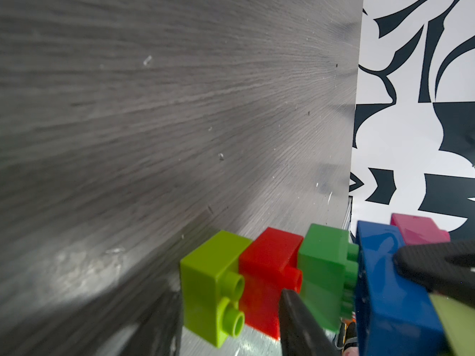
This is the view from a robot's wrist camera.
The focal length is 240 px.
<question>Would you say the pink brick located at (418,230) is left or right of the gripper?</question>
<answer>Going by the photo, right.</answer>
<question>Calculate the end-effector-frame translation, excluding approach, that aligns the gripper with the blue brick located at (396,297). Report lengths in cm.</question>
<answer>5.7 centimeters right and 1.6 centimeters up in the gripper frame.</answer>
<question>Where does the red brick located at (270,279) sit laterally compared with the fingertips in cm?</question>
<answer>Around 1.7 centimeters right.</answer>
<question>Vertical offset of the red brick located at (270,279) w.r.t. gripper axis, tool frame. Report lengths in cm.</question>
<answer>That's 1.2 centimeters up, gripper frame.</answer>
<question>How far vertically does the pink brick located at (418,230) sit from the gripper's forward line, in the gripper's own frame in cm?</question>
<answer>It's 1.3 centimeters up.</answer>
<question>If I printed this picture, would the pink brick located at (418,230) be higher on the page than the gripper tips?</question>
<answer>Yes.</answer>
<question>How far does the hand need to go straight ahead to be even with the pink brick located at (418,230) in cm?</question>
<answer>Close to 2.6 centimeters.</answer>
